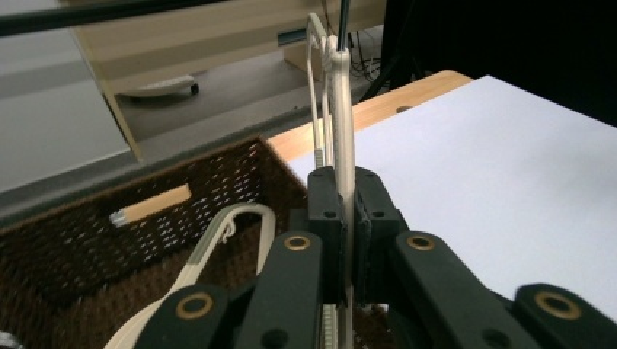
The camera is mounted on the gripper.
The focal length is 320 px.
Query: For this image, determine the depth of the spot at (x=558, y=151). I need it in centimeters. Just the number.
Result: 53
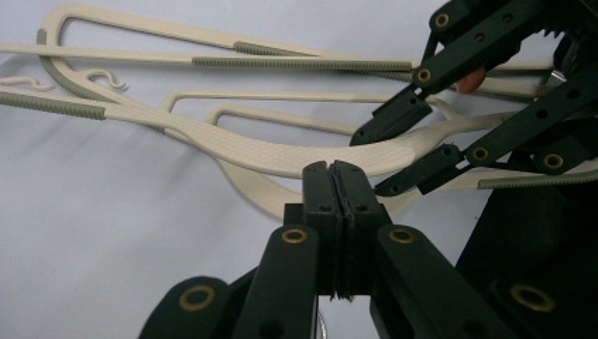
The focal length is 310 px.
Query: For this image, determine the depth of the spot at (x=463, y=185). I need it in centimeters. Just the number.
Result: 19
